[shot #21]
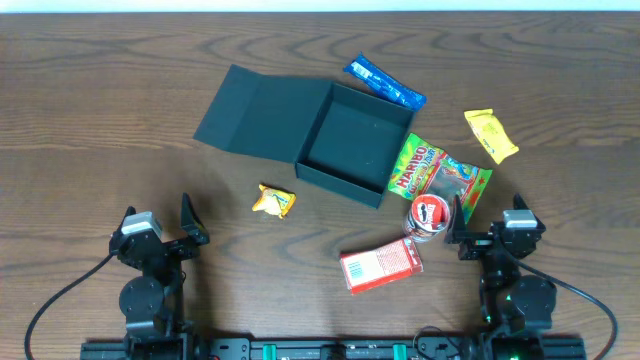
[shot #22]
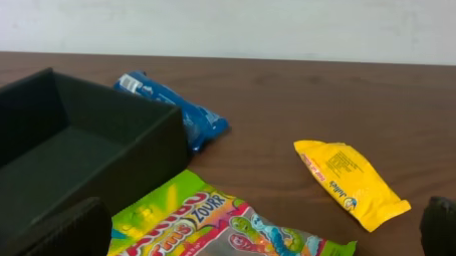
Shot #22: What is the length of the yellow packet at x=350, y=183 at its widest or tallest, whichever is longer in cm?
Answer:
Approximately 11.5cm
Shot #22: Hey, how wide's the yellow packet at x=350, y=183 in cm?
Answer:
Approximately 5.1cm
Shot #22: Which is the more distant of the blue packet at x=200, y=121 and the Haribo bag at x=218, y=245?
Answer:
The blue packet
